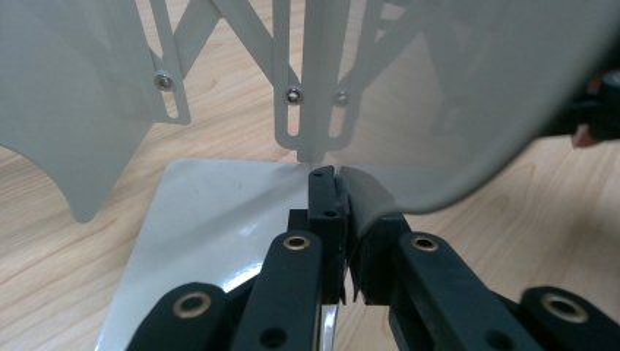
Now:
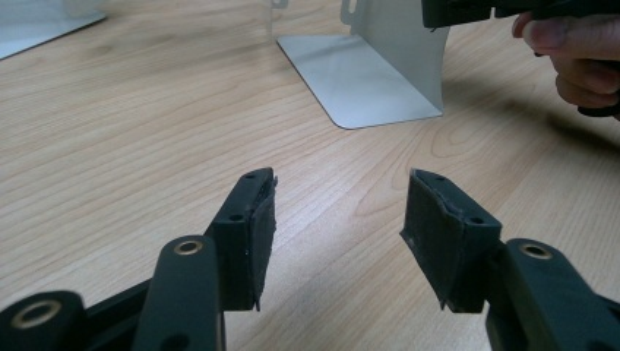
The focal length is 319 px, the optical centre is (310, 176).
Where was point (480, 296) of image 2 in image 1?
on the gripper
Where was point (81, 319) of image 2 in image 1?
on the gripper
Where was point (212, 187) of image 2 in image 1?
out of view
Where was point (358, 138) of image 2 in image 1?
hidden
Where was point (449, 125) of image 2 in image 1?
hidden
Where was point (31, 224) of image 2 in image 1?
out of view
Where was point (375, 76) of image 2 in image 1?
hidden
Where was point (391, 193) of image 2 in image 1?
out of view
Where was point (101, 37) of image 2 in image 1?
out of view
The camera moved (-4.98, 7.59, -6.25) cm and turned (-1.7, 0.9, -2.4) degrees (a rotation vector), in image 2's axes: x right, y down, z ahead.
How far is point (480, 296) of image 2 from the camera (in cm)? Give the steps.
In image 1: it moves with the camera, so can't triangulate
Estimated depth ≈ 7.4 cm
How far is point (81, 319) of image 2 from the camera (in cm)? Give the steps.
In image 1: it moves with the camera, so can't triangulate
Estimated depth ≈ 5.3 cm
